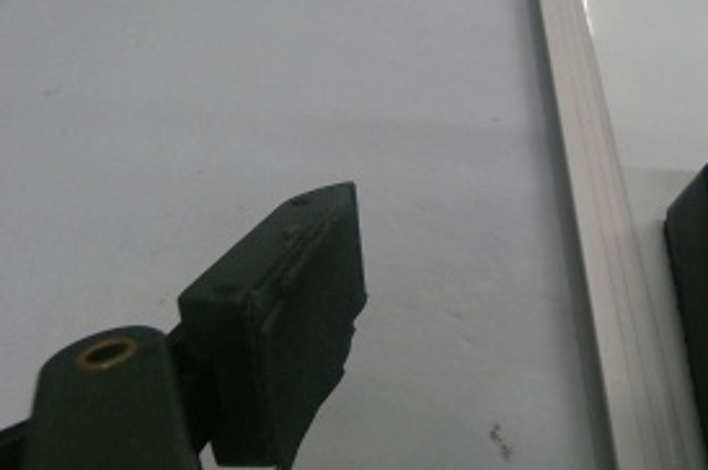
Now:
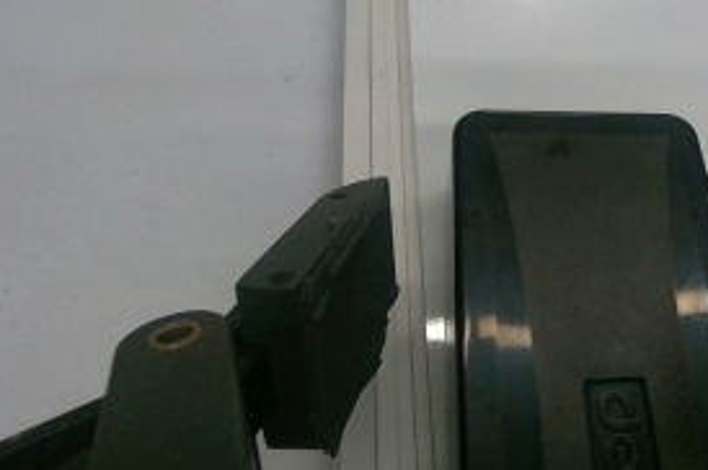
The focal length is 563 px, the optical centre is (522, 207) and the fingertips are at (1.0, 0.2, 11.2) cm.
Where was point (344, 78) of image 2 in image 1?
[561, 125]
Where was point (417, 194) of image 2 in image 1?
[632, 223]
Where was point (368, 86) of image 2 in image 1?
[580, 132]
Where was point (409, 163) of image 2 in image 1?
[620, 198]
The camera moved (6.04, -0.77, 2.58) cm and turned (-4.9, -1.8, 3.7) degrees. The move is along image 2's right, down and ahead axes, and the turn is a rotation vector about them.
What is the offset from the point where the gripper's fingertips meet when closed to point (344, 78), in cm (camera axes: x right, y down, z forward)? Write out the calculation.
Same point in image 1: (561, 125)
Lens distortion: small
Without the rotation = (561, 125) rotated by (4.9, 1.8, -3.7) degrees = (573, 72)
Parallax in x = 573 - 344 = 229 px
Pixels from centre = 573 - 522 = 51 px
Depth = (focal length * move right - pixels from centre * move ahead) / parallax = (563 * 6.04 - 51 * 2.58) / 229 = (3400.52 - 131.58) / 229 = 3268.94 / 229 = 14.3 cm
Right of the camera = (x - centre x) * depth / focal length = (344 - 522) * 14.3 / 563 = -4.5 cm
Down from the camera = (y - centre y) * depth / focal length = (78 - 207) * 14.3 / 563 = -3.3 cm
From the fingertips = (right, down, depth) - fingertips = (-4.5, -3.3, 14.3) - (1.0, 0.2, 11.2) = (-5.5, -3.5, 3.1) cm
Would closing now pinch that exact spot? no
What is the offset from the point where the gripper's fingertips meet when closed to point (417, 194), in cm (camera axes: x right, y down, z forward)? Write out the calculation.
Same point in image 1: (632, 223)
Lens distortion: small
Without the rotation = (632, 223) rotated by (4.9, 1.8, -3.7) degrees = (650, 167)
Parallax in x = 650 - 417 = 233 px
Pixels from centre = 650 - 522 = 128 px
Depth = (focal length * move right - pixels from centre * move ahead) / parallax = (563 * 6.04 - 128 * 2.58) / 233 = (3400.52 - 330.24) / 233 = 3070.28 / 233 = 13.2 cm
Right of the camera = (x - centre x) * depth / focal length = (417 - 522) * 13.2 / 563 = -2.5 cm
Down from the camera = (y - centre y) * depth / focal length = (194 - 207) * 13.2 / 563 = -0.3 cm
From the fingertips = (right, down, depth) - fingertips = (-2.5, -0.3, 13.2) - (1.0, 0.2, 11.2) = (-3.5, -0.5, 2.0) cm
Would closing now pinch that exact spot? no
